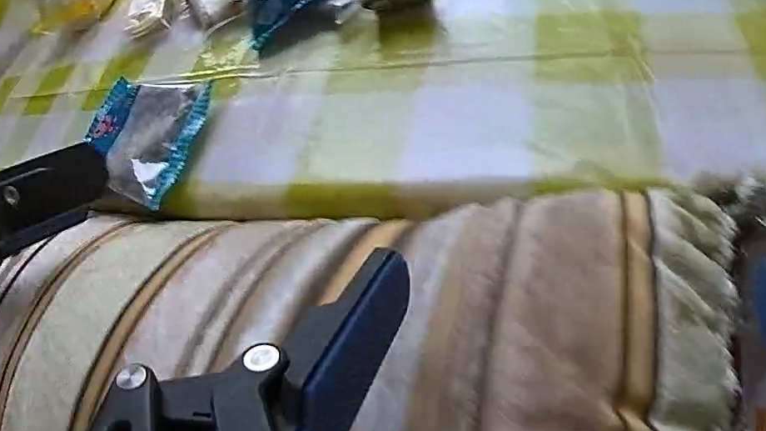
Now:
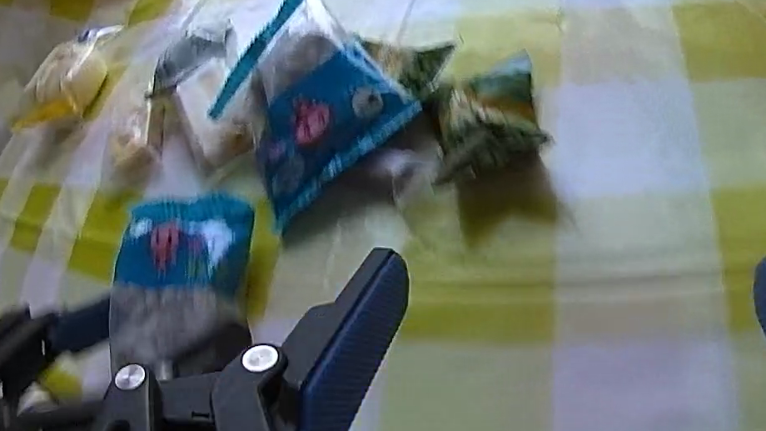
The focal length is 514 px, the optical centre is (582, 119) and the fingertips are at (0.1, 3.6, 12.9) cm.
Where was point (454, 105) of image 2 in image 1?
out of view
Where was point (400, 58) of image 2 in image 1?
out of view
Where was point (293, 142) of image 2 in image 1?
out of view
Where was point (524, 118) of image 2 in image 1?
out of view
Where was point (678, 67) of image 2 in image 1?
out of view
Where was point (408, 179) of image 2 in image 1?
[346, 9]
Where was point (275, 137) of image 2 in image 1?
out of view
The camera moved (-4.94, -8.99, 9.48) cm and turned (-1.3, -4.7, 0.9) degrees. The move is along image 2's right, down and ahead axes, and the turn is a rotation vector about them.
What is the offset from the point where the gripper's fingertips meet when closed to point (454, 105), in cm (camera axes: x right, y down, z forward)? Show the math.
In image 1: out of view, so can't triangulate
Depth ≈ 19.1 cm
Right of the camera = (x − centre x) × depth ÷ focal length = (454 − 582) × 19.1 ÷ 514 = -4.8 cm
Down from the camera = (y − centre y) × depth ÷ focal length = (105 − 119) × 19.1 ÷ 514 = -0.5 cm
Offset = (right, down, depth) − fingertips = (-4.8, -0.5, 19.1) − (0.1, 3.6, 12.9) = (-4.9, -4.1, 6.2) cm
Between the fingers? no
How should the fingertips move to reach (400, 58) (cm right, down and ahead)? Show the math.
In image 1: out of view, so can't triangulate
Depth ≈ 21.7 cm
Right of the camera ≈ -8.0 cm
Down from the camera ≈ -2.7 cm
Offset = (right, down, depth) − fingertips = (-8.0, -2.7, 21.7) − (0.1, 3.6, 12.9) = (-8.1, -6.3, 8.8) cm
Between the fingers? no
